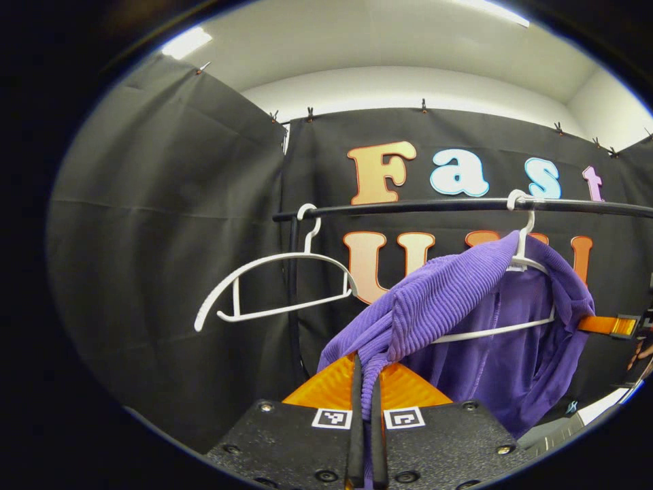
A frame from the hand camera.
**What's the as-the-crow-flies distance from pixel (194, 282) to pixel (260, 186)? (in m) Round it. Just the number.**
0.50

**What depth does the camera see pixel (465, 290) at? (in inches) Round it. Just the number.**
5

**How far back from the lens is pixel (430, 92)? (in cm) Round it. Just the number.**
78

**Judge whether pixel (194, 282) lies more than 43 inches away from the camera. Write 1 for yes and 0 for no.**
0

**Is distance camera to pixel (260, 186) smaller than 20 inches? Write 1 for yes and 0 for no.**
0

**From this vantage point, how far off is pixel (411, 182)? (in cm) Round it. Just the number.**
72

